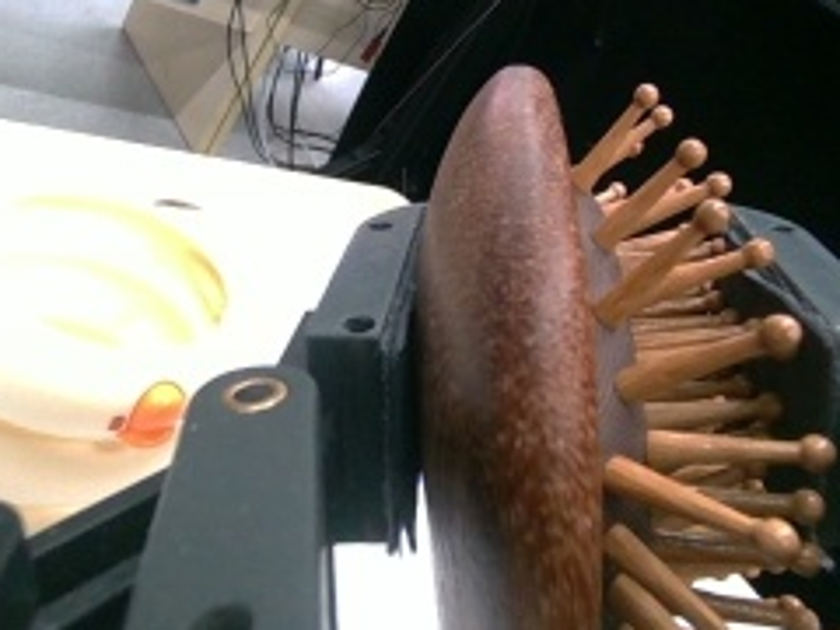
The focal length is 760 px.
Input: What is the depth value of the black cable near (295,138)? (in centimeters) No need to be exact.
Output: About 195 centimetres
